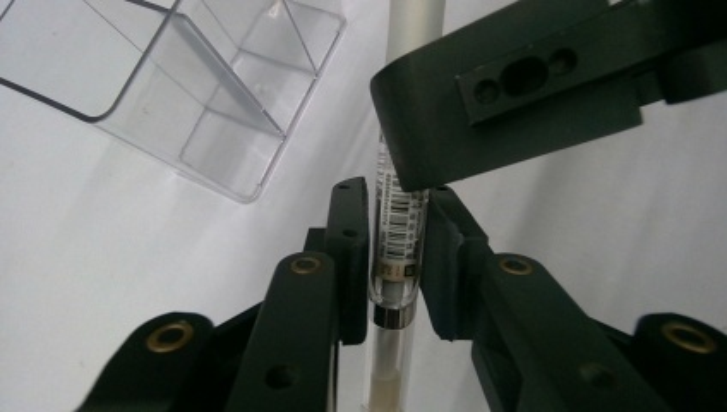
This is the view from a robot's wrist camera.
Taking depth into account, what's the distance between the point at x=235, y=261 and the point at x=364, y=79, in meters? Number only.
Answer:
0.123
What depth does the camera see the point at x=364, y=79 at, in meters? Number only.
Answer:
0.212
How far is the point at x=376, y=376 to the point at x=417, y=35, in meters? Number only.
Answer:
0.091
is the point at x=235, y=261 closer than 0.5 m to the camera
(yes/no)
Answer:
Yes
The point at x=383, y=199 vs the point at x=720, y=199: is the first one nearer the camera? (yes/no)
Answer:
Yes
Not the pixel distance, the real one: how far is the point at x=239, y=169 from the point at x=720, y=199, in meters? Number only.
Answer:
0.228
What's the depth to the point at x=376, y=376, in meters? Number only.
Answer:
0.104
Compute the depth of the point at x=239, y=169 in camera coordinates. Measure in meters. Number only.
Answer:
0.183
